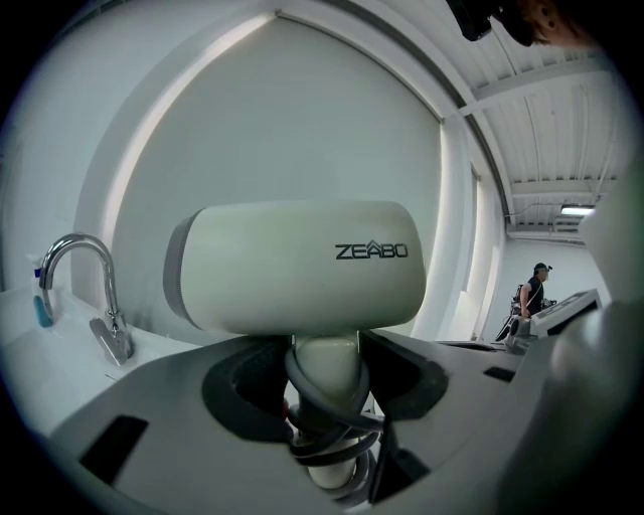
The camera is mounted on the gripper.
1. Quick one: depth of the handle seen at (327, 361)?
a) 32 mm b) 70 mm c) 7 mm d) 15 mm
b)
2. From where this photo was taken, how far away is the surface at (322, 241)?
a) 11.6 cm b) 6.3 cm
b)
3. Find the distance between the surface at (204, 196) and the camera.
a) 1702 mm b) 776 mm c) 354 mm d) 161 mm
c)
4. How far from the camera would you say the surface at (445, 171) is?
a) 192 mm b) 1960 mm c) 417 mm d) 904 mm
d)
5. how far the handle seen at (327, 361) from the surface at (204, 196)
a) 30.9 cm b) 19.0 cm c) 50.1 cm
c)
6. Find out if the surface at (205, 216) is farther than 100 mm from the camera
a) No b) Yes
a)
